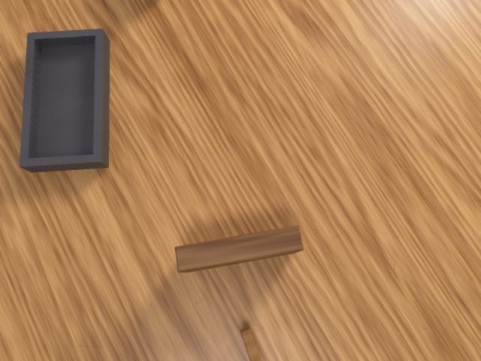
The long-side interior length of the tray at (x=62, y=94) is 3.7 inches.
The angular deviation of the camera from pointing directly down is 13 deg.
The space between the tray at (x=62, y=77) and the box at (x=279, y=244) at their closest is 3.3 inches.
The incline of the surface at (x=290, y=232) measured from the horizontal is 0 deg.
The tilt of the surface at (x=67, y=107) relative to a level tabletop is 0 deg.
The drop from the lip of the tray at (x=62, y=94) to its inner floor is 0.4 inches.
